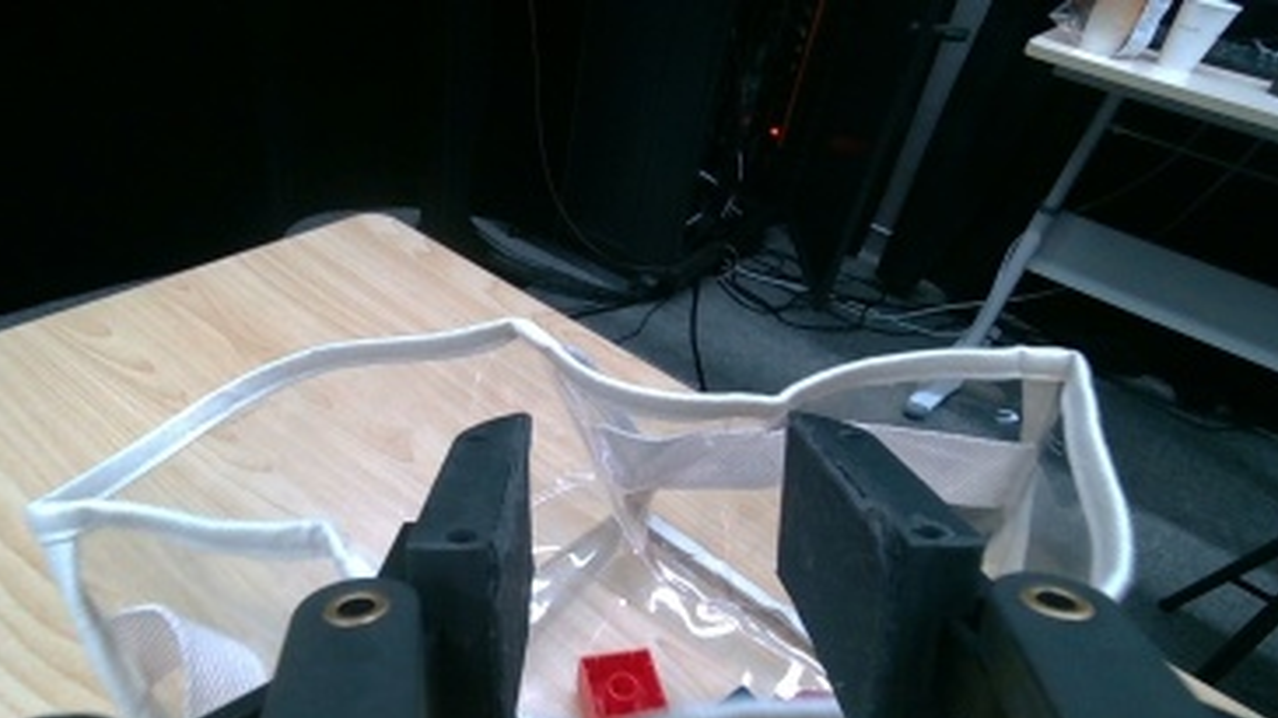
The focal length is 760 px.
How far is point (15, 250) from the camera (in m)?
1.149
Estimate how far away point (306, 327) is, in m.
0.512
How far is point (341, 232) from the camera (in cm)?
60.9
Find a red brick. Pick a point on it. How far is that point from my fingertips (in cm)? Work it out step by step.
Where the fingertips would meet: at (654, 465), depth ≈ 11.2 cm
Red brick: at (621, 684), depth ≈ 32.3 cm
Forward = object depth - fingertip depth = 32.3 - 11.2 = 21.1 cm
Right of the fingertips ≈ 0.3 cm
Down from the fingertips ≈ 10.6 cm
Distance = √(forward² + right² + down²) = √(21.1² + 0.3² + 10.6²) = 23.6 cm
